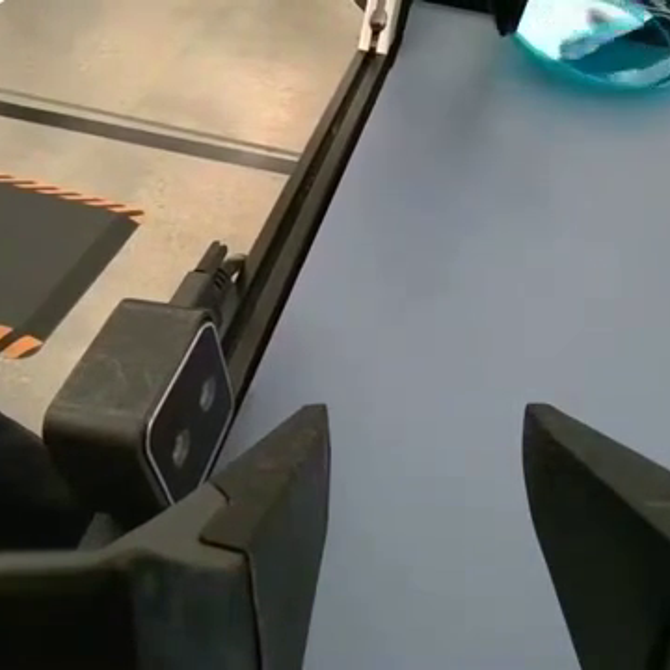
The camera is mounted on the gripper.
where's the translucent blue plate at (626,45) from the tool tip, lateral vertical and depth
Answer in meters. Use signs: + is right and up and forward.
0.162, 0.098, 0.369
